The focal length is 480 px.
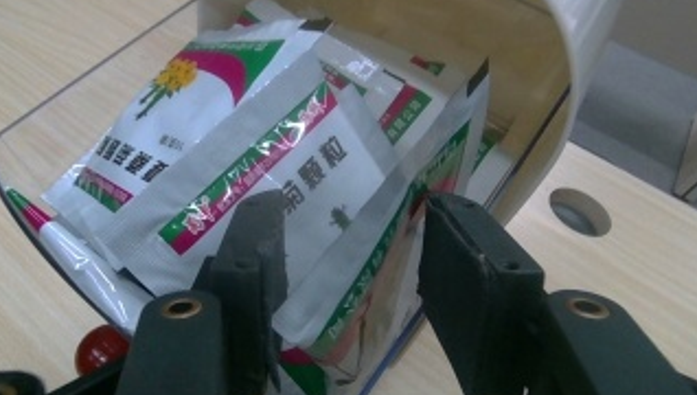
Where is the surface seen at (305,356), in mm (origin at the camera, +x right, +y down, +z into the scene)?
(-11, 40, 120)

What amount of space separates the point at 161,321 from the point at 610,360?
58 mm

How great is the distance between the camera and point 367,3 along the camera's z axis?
0.211m

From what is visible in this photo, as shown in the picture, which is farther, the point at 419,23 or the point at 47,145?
the point at 419,23

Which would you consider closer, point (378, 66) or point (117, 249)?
point (117, 249)

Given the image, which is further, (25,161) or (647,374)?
(25,161)

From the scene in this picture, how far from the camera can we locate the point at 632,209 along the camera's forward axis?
40.4 centimetres

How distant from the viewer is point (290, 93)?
12.0cm

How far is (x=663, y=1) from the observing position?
50.12 inches

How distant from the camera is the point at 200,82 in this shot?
0.136m

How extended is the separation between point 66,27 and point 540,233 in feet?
1.389

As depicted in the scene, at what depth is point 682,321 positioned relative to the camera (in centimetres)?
33.6

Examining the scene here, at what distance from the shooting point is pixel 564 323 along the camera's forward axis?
6.8 centimetres

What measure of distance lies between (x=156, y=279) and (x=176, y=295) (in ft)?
0.112

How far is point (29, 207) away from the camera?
4.11 inches

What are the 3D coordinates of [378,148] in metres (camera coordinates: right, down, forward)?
(0.008, -0.014, 0.140)

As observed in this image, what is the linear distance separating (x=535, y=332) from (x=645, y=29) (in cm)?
154.4

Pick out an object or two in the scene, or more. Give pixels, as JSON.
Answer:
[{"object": "clear plastic drawer", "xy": [53, 167]}, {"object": "small red knob", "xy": [101, 347]}]
